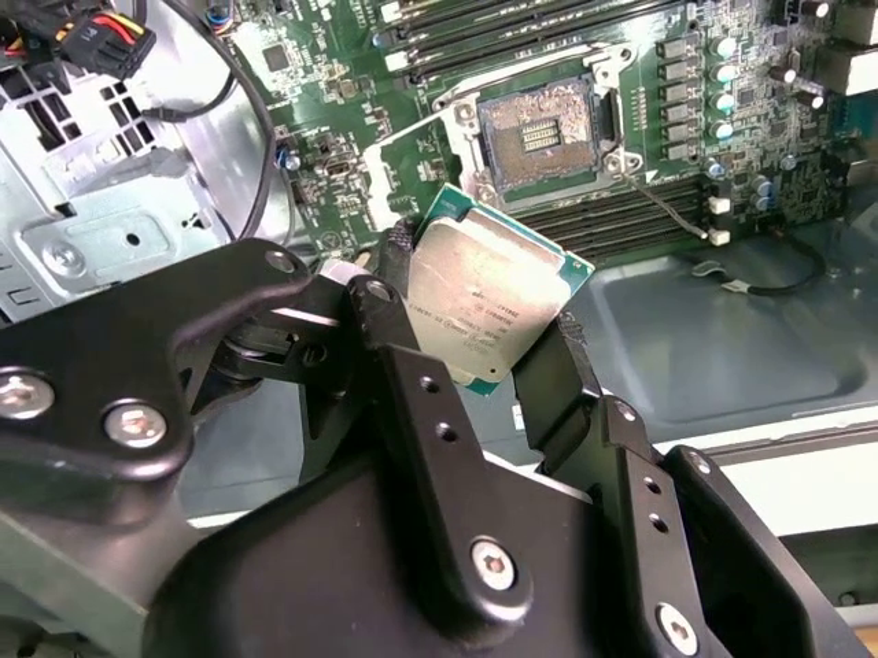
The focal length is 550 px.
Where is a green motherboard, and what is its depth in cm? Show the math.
Pixel: (568, 113)
Opposite edges: (277, 132), (837, 132)
Span in the image = 837 - 277 = 560 px
Real span: about 29.8 cm
Distance = focal length * real span / span in the image = 550 * 29.8 / 560 = 29.3 cm
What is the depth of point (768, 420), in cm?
22.1
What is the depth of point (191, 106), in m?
0.297
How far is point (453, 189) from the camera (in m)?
0.142
